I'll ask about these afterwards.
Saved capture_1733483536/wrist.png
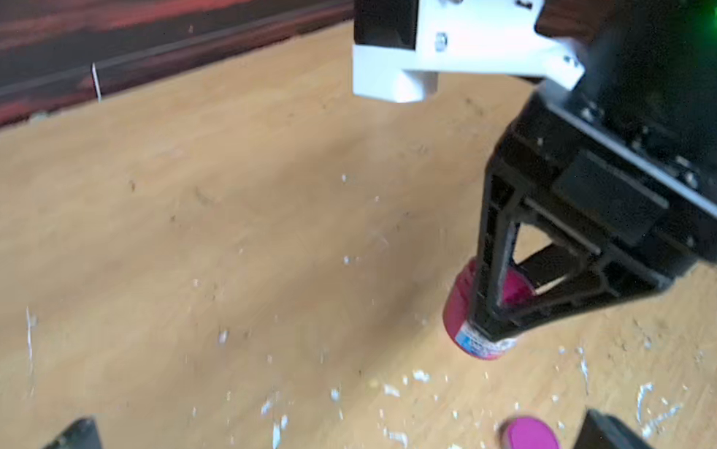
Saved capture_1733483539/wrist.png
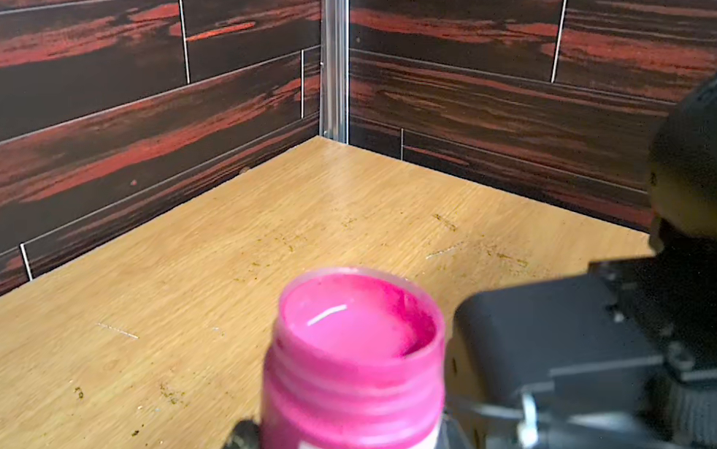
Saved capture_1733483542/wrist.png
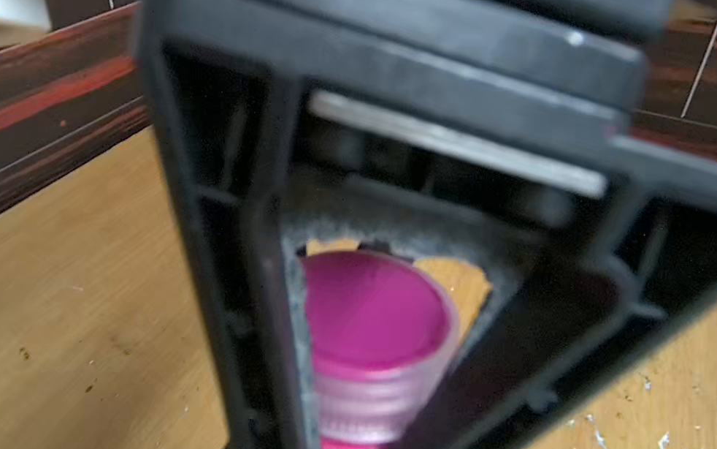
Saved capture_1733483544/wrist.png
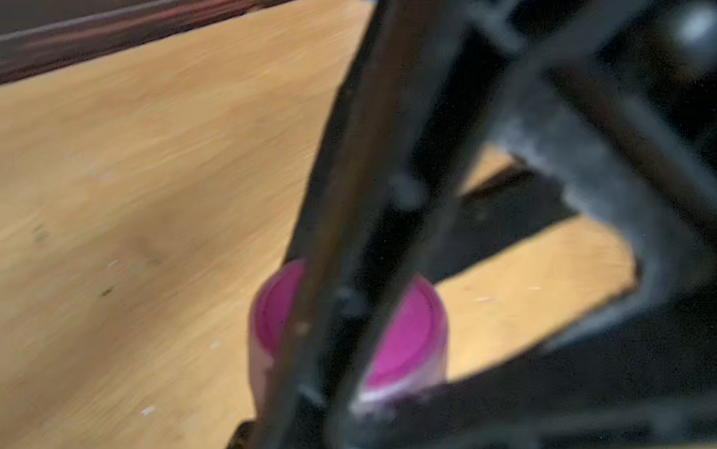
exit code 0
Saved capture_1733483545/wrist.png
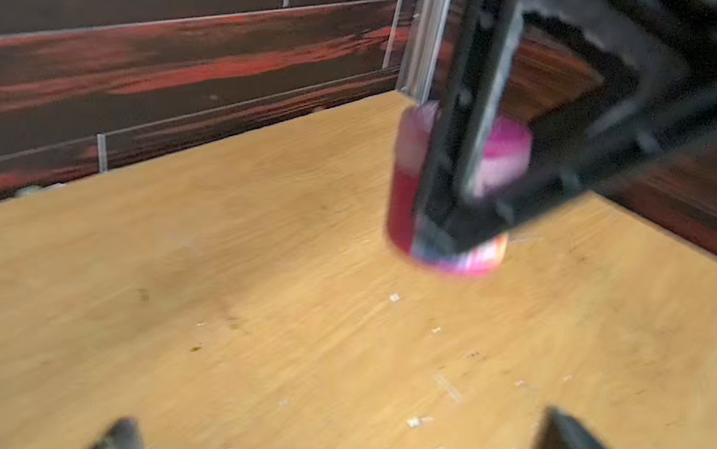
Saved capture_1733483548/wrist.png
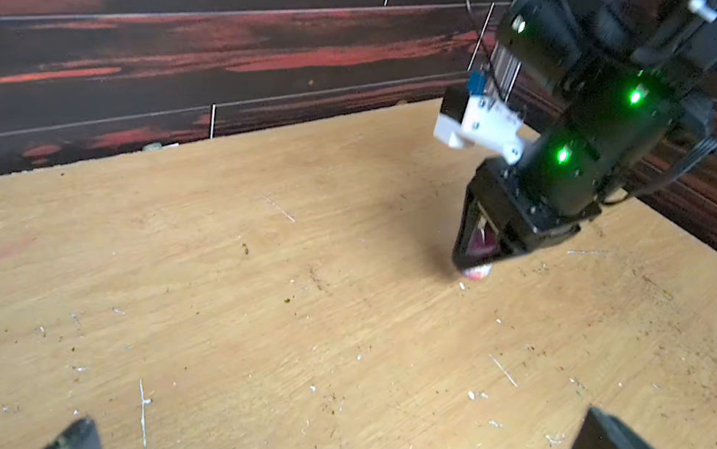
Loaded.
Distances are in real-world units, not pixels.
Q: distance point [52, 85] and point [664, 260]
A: approx. 26.8 inches
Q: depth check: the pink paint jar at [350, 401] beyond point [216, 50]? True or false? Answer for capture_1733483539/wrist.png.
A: false
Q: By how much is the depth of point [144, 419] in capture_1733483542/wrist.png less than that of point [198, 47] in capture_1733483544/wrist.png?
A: 6.3 inches
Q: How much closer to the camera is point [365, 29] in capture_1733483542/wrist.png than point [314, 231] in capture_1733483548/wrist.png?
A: 17.7 inches
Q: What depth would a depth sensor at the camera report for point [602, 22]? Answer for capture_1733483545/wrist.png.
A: approx. 3.6 inches
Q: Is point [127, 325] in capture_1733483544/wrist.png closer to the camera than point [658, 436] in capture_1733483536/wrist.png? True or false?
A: true
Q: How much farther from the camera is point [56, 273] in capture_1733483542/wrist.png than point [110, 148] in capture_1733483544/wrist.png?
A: 2.3 inches
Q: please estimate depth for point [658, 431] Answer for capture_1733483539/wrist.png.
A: approx. 5.1 inches
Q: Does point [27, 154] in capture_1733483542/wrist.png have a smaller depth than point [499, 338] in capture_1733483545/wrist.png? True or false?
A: false
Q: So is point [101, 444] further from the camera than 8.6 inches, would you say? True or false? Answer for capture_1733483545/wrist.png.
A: false
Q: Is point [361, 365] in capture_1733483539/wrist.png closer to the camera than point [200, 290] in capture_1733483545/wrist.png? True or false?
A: true
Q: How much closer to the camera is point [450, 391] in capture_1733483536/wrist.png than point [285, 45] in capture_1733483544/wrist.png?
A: 7.8 inches
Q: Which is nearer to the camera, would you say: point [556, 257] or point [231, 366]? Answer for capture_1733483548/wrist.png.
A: point [231, 366]
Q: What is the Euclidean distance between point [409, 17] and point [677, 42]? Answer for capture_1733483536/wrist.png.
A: approx. 3.3 inches
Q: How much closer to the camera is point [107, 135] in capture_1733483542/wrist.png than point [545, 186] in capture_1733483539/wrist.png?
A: 4.6 inches
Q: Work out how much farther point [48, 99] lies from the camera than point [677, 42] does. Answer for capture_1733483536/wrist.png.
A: approx. 16.1 inches
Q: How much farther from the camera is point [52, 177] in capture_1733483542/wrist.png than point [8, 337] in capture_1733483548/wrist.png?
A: 7.6 inches
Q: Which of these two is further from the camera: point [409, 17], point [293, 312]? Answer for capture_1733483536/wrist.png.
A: point [293, 312]
